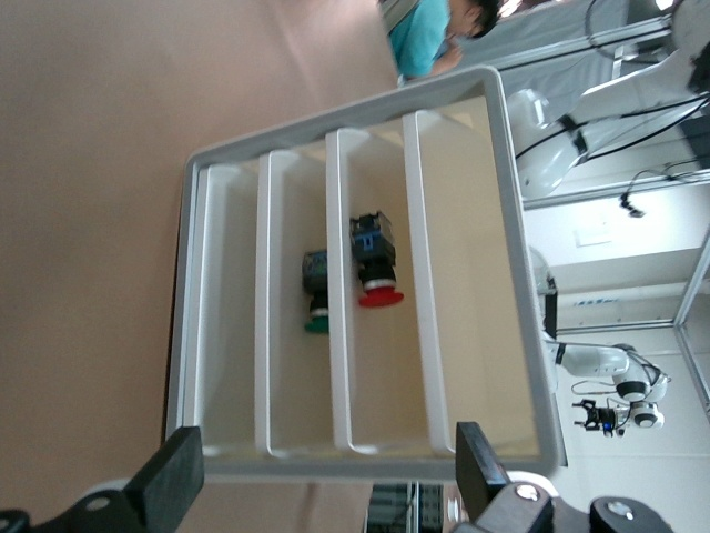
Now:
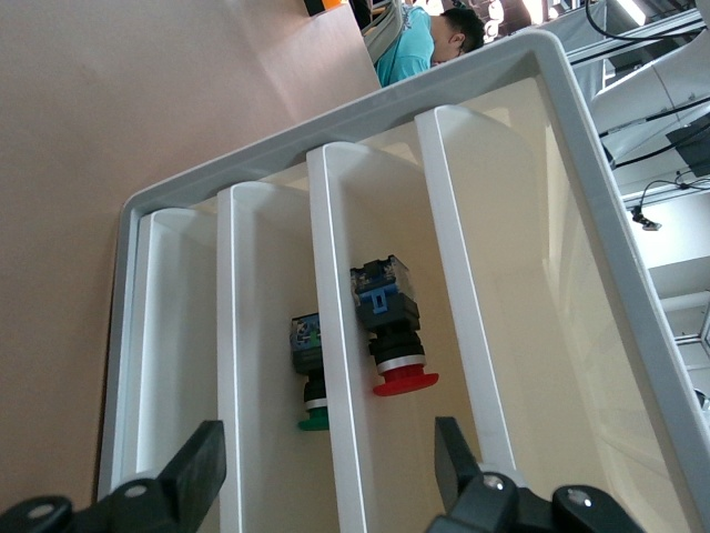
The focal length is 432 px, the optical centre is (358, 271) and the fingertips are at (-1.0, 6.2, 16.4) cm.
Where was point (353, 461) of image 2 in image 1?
[343, 352]
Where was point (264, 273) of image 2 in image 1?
[288, 219]
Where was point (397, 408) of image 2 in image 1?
[375, 316]
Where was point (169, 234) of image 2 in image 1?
[219, 184]
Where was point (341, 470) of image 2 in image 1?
[334, 358]
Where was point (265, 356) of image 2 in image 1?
[286, 277]
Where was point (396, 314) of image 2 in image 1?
[379, 252]
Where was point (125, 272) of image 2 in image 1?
[189, 211]
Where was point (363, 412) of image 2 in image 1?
[351, 318]
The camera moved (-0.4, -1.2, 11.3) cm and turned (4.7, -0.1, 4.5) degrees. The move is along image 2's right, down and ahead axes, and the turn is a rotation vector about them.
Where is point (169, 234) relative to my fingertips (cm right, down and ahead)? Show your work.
In image 1: (219, 184)
Lens distortion: small
Without the rotation = (219, 184) rotated by (-4.7, 0.1, -4.5) degrees = (217, 231)
Shift in x = 217 - 169 = 48 px
Pixels from centre = 217 - 358 = -141 px
Depth = (focal length × move right - pixels from centre × move ahead) / shift = (432 × (-0.4) - (-141) × 11.3) / 48 = (-172.8 - (-1593.3)) / 48 = 1420.5 / 48 = 29.6 cm
Right of the camera ≈ -13.1 cm
Down from the camera ≈ -2.5 cm
Offset = (right, down, depth) - fingertips = (-13.1, -2.5, 29.6) - (-1.0, 6.2, 16.4) = (-12.1, -8.7, 13.2) cm
Is that point where the fingertips would close? no
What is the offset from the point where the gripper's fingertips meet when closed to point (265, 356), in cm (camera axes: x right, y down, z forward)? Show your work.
In image 1: (286, 277)
Lens distortion: small
Without the rotation = (286, 277) rotated by (-4.7, 0.1, -4.5) degrees = (289, 318)
Shift in y = 318 - 356 = -38 px
Pixels from centre = 318 - 271 = 47 px
Depth = (focal length × move down - pixels from centre × move ahead) / shift = (432 × (-1.2) - 47 × 11.3) / (-38) = (-518.4 - 531.1) / (-38) = -1049.5 / (-38) = 27.6 cm
Right of the camera = (x - centre x) × depth / focal length = (265 - 358) × 27.6 / 432 = -5.9 cm
Down from the camera = (y - centre y) × depth / focal length = (356 - 271) × 27.6 / 432 = 5.4 cm
Offset = (right, down, depth) - fingertips = (-5.9, 5.4, 27.6) - (-1.0, 6.2, 16.4) = (-4.9, -0.8, 11.2) cm
Is that point where the fingertips would close? no
